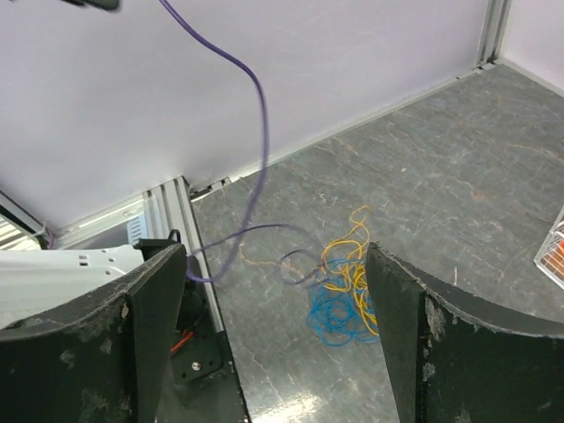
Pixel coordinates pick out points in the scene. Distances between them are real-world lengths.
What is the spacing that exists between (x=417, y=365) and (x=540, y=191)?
577 mm

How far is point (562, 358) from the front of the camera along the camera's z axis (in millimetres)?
48

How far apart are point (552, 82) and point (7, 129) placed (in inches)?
38.01

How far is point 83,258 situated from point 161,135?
1.122 ft

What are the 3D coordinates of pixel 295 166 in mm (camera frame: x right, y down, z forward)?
(25, -87, 703)

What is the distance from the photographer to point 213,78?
638 mm

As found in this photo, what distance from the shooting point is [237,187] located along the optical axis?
2.308ft

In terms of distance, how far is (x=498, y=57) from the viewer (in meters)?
0.789

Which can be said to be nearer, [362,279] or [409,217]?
[362,279]

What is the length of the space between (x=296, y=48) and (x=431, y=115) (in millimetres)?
287

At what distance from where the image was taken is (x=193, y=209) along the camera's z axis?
69.7cm

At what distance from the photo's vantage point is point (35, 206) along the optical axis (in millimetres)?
690

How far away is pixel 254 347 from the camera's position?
50.3 centimetres

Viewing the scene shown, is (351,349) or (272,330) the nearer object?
(351,349)

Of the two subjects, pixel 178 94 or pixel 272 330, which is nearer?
pixel 272 330

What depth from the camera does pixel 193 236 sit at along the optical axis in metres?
0.652

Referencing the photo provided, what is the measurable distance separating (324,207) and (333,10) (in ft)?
1.127

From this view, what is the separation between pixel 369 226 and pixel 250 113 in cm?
32.6

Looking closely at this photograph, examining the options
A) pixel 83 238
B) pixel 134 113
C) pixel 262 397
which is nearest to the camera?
pixel 262 397

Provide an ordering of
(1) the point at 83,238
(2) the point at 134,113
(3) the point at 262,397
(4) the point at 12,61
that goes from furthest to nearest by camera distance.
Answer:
(1) the point at 83,238 > (2) the point at 134,113 > (4) the point at 12,61 > (3) the point at 262,397

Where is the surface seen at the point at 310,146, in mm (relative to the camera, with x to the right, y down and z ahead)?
(58, -129, 727)

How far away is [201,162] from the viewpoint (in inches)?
29.77

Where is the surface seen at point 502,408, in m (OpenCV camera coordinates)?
(0.039, 0.035, 0.064)
